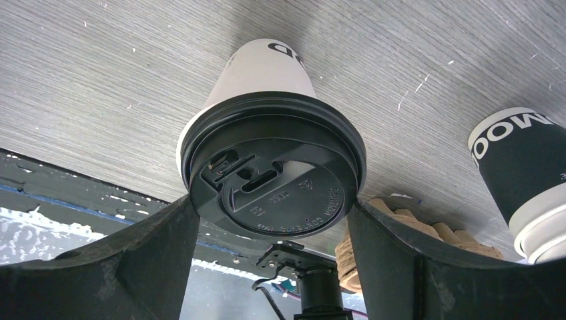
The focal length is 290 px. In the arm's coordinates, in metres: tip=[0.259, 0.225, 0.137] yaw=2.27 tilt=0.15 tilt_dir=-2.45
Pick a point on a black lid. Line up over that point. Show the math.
Black lid: pixel (273, 149)
Where the gripper would land: (273, 198)
Error right in the image ≈ 0.002 m
Error up in the image ≈ 0.041 m
Image right, in the arm's axes = (cos(yaw), sin(yaw)) = (cos(2.27), sin(2.27)) = (-0.644, 0.765)
Image up, in the arm's axes = (-sin(yaw), cos(yaw)) = (-0.765, -0.644)
Move = error right × image right + error up × image up = 0.002 × (-0.644, 0.765) + 0.041 × (-0.765, -0.644) = (-0.033, -0.025) m
Target = tip + move = (0.259, 0.225) + (-0.033, -0.025) = (0.226, 0.200) m
Length of the move = √((-0.033)² + (-0.025)²) = 0.041 m
Lined up before the move (within 0.02 m)? 0.041 ≥ 0.02, so no
